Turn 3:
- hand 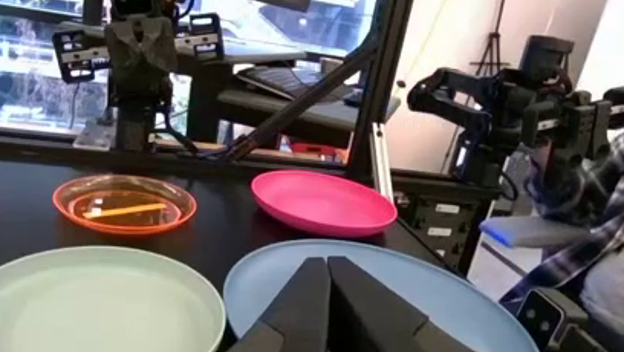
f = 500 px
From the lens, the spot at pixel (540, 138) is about 30 inches away.
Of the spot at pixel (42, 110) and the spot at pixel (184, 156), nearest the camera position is the spot at pixel (184, 156).
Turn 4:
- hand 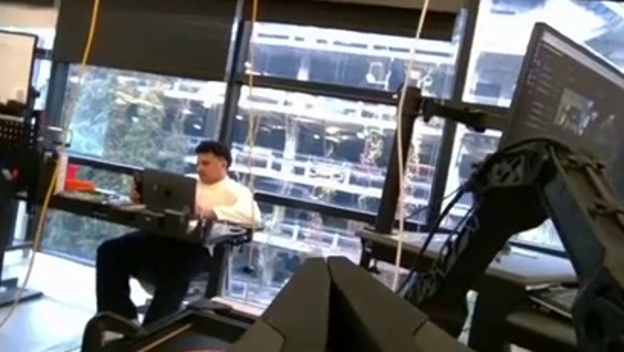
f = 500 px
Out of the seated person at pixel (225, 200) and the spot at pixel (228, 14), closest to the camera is the seated person at pixel (225, 200).
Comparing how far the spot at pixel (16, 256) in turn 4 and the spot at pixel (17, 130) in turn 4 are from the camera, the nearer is the spot at pixel (17, 130) in turn 4.
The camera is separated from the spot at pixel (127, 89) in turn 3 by 27 inches.
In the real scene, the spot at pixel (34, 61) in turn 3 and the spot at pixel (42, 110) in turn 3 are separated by 11 inches, point to point.
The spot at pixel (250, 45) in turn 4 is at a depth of 127 inches.
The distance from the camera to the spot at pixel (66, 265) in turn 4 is 136 inches.
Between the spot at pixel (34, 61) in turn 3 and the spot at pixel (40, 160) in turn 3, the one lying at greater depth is the spot at pixel (34, 61) in turn 3.
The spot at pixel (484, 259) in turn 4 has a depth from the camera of 23 inches.
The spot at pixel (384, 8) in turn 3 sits 29 inches from the camera.
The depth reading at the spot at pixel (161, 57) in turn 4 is 129 inches.
